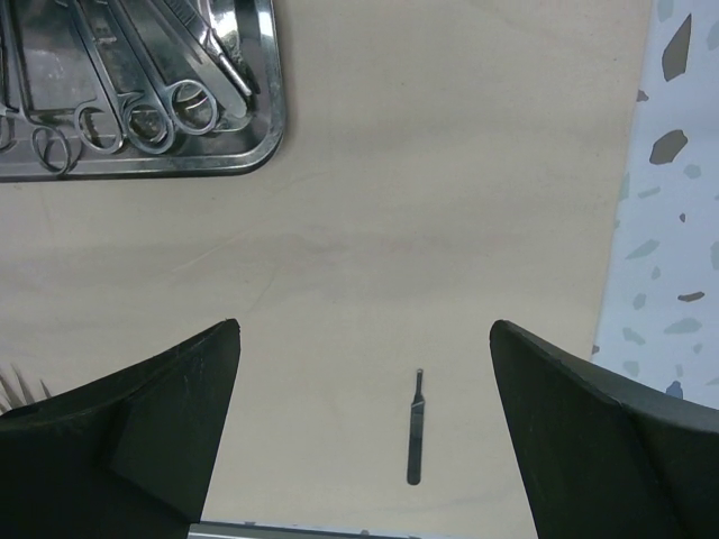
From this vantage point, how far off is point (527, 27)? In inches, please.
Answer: 8.1 inches.
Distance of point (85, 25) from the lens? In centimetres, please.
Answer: 22.4 centimetres.
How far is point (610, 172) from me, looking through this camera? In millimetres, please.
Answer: 232 millimetres.
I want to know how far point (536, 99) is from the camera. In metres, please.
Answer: 0.219 metres.
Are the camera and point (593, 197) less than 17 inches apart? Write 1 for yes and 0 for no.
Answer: 1
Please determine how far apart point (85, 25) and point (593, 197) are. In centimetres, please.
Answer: 28.1 centimetres.
